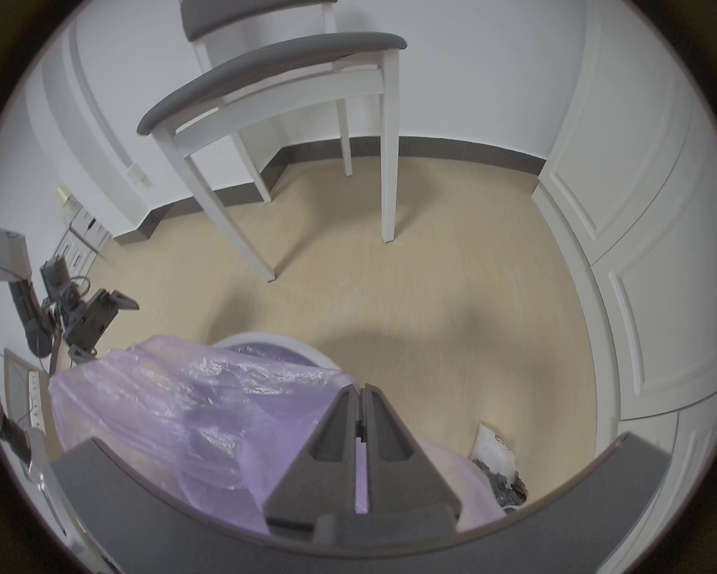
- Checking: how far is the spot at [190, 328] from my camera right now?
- It's roughly 448 mm from the lens.
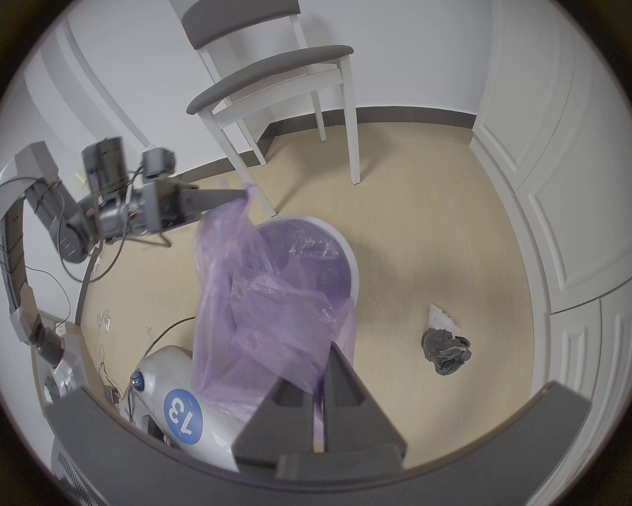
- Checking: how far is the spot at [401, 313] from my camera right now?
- It's roughly 392 mm from the lens.
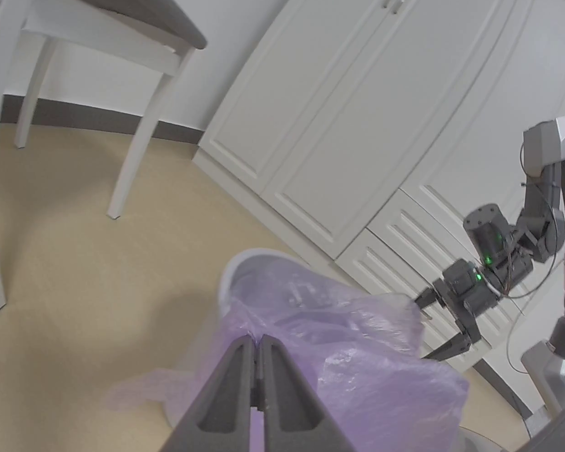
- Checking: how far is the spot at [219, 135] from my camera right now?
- It's roughly 978 mm from the lens.
